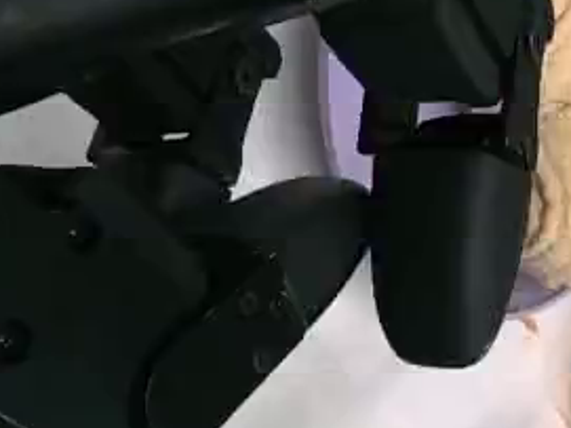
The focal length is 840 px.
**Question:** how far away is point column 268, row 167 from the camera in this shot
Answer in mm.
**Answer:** 282 mm.

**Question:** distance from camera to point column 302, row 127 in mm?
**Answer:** 286 mm.

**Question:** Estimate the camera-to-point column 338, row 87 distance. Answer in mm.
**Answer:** 273 mm.

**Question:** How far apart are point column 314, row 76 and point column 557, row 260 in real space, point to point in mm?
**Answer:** 116 mm.

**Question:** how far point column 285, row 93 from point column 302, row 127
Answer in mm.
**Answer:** 14 mm.

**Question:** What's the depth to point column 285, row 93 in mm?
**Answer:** 280 mm.

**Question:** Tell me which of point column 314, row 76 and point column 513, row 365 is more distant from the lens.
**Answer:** Point column 513, row 365.

